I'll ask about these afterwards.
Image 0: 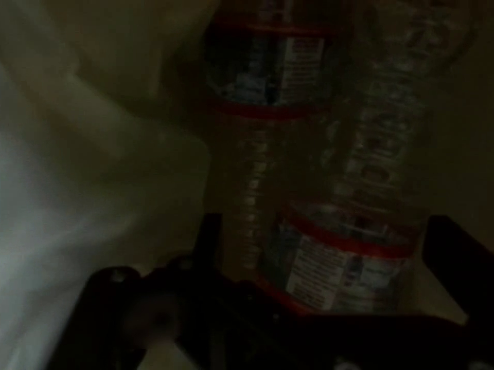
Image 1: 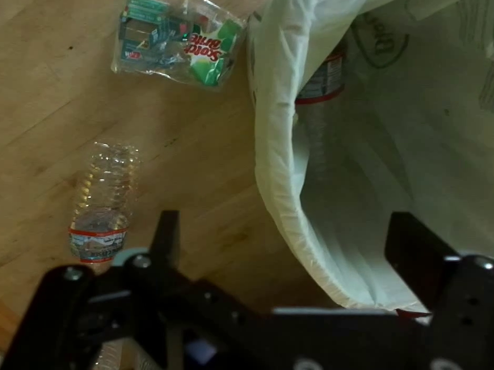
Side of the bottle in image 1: left.
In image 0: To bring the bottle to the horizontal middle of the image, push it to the left.
